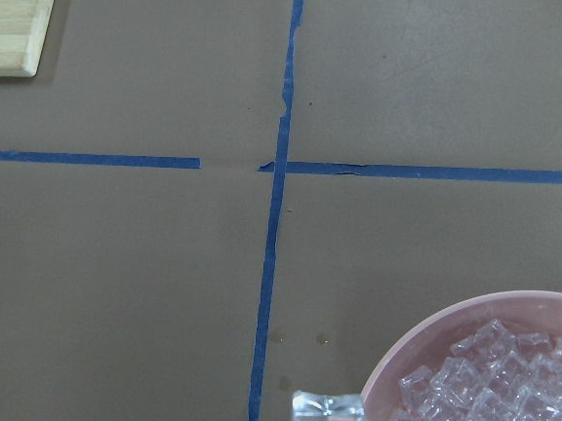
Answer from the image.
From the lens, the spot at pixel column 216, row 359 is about 36.2 cm away.
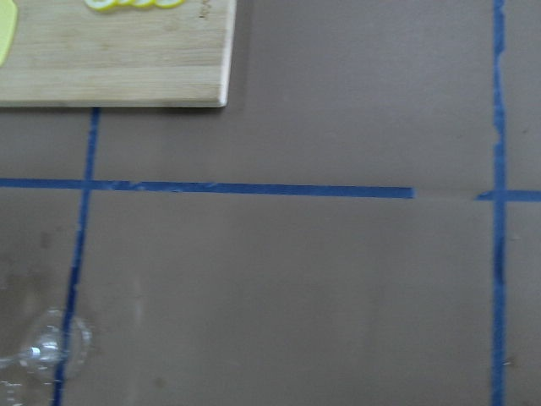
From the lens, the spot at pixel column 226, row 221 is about 37.7 cm away.
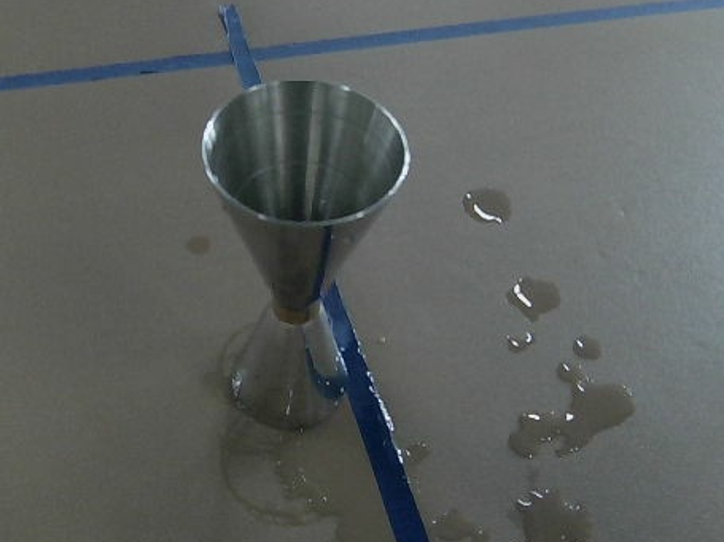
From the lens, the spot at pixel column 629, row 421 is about 27.2 cm away.
